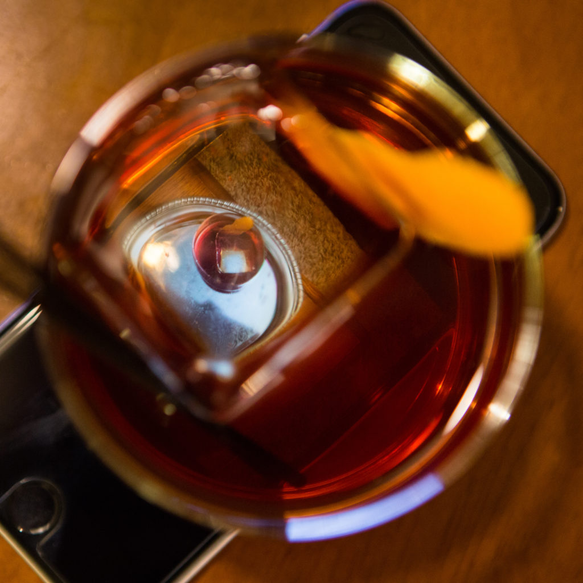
(1) gripper aperture needed for the drinking glass at <282, 296>? Report lengths in meters. Digits only.
Solution: 0.088
(2) Give me the width of the glass rim at <406, 479>, please. Report lengths in meters. Digits only.
Solution: 0.079
(3) How far back from the lens is the glass rim at <406, 479>? Report lengths in meters. Digits only.
Solution: 0.134
(4) How much is the distance from the glass rim at <406, 479> to the orange garnish at <415, 187>? Report lengths in meters. Digits only.
Solution: 0.052
